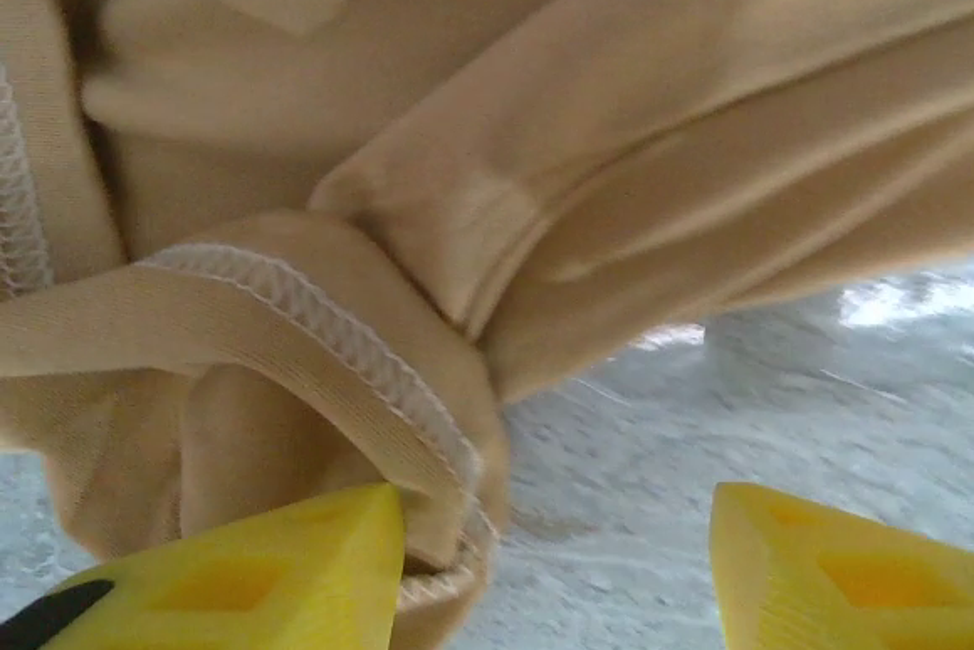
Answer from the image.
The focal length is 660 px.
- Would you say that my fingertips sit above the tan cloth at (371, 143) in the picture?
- No.
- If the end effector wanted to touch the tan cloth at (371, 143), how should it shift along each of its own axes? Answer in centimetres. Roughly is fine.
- Left: 3 centimetres, up: 5 centimetres, forward: 2 centimetres.
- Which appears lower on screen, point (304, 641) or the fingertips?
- Point (304, 641).
